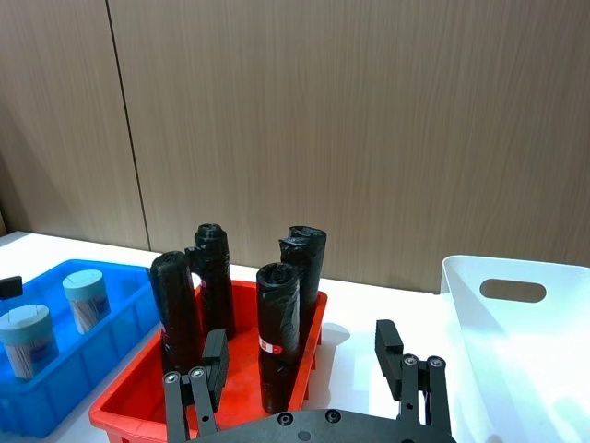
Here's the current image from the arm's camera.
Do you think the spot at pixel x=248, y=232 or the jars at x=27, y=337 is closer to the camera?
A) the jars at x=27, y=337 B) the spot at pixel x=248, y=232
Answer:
A)
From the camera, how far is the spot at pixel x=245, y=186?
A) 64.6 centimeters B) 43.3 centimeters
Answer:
A)
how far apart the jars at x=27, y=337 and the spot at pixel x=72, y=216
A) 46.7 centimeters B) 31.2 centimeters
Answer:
A)
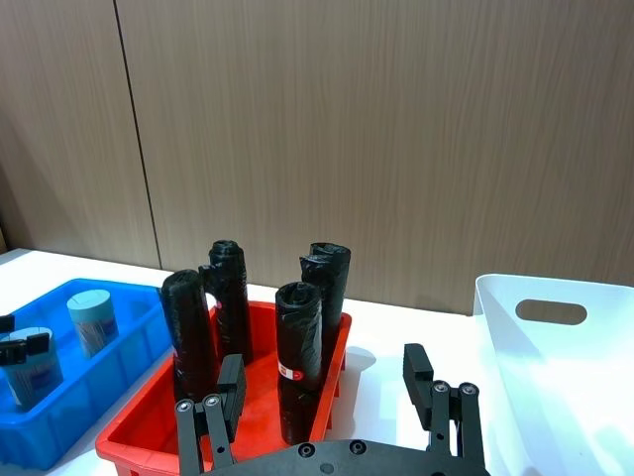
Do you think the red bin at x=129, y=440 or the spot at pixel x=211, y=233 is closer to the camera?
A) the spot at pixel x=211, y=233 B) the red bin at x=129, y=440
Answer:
B)
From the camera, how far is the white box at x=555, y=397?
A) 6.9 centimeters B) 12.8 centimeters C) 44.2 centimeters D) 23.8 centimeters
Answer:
C)
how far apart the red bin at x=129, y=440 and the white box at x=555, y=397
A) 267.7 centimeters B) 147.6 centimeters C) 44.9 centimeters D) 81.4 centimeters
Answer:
C)
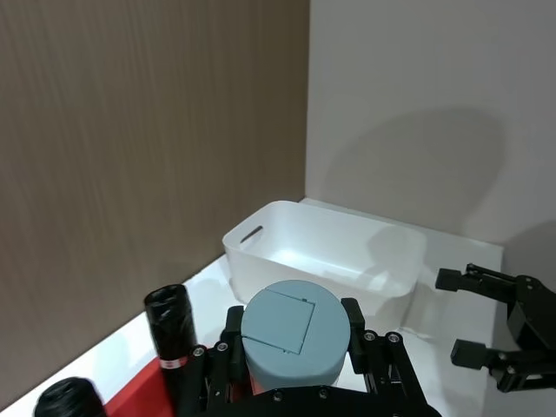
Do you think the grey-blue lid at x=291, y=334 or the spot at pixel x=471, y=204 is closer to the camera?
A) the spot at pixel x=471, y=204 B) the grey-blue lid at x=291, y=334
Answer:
B)
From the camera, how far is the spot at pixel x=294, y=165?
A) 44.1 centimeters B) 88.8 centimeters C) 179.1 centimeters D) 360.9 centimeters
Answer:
B)
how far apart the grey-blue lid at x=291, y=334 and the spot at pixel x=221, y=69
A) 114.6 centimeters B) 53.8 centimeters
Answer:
B)
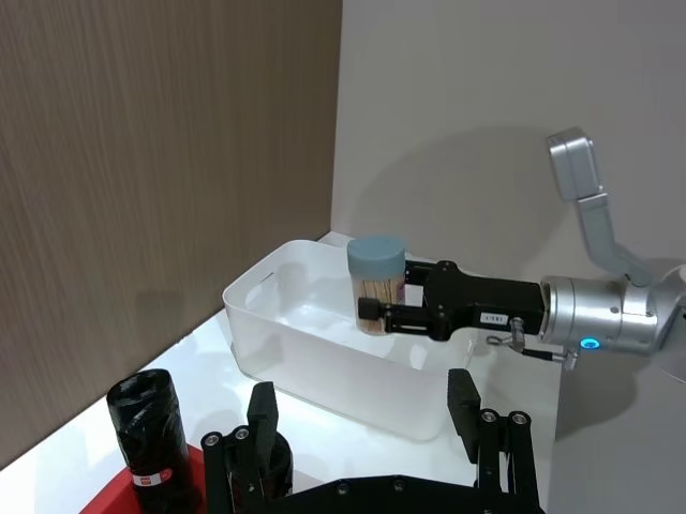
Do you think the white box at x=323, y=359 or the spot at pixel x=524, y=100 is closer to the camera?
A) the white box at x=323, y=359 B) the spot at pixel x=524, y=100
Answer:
A)
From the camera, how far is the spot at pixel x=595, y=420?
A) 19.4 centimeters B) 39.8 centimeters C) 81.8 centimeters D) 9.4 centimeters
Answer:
C)
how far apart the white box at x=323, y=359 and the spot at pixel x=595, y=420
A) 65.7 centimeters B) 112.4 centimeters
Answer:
A)
